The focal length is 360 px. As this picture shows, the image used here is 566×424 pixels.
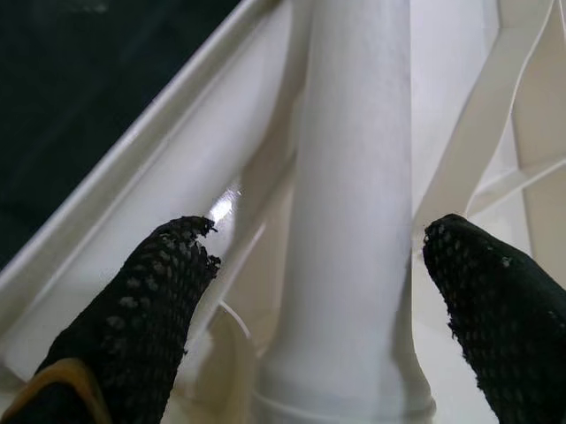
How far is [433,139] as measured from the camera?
7.39 inches

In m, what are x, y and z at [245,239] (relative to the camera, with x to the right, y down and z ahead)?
(-0.014, 0.013, 0.137)

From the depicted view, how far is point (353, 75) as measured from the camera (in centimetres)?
9.6

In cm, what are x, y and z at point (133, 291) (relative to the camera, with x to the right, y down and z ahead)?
(-2.6, 1.6, 6.4)

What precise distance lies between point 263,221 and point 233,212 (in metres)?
0.013

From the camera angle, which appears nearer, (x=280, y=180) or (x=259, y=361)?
(x=259, y=361)

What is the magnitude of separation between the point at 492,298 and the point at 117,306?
0.071 meters

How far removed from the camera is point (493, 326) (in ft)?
0.229

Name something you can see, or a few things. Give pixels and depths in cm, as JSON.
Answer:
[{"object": "loose tube", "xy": [349, 221], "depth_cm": 8.8}]

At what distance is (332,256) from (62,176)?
0.099 metres

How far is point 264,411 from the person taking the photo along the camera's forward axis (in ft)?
0.266

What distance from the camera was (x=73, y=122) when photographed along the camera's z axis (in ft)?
0.428

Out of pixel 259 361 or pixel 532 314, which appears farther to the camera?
pixel 259 361

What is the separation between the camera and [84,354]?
0.178ft

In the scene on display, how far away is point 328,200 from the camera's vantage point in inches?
3.58

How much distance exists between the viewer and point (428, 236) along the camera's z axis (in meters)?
0.099

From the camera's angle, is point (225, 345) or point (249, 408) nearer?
point (249, 408)

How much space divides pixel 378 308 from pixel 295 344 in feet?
0.070
